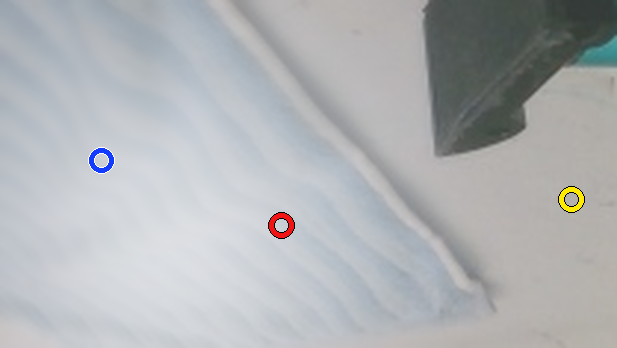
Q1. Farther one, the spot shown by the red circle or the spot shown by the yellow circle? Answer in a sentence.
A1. I'd go with the spot shown by the red circle.

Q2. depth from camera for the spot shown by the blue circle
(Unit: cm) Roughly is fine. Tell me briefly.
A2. About 24 cm from the camera.

